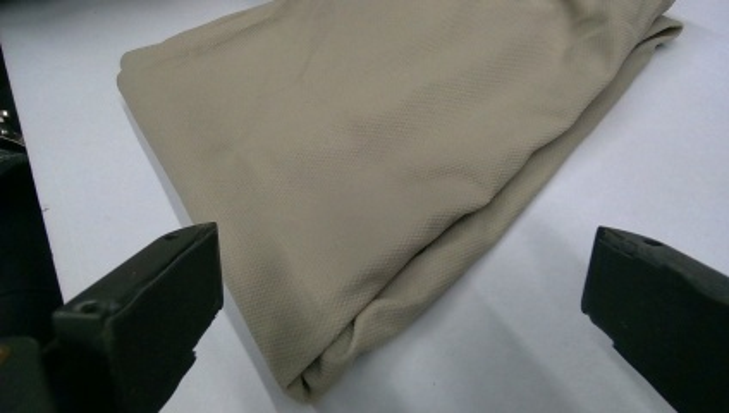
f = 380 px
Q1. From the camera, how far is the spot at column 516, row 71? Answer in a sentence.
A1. The camera is 164 mm from the spot at column 516, row 71.

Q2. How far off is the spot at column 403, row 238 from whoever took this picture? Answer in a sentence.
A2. It's about 124 mm away.

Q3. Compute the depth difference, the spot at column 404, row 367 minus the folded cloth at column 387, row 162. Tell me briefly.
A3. -31 mm.

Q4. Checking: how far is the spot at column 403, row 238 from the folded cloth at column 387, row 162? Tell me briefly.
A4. Looks like 35 mm.

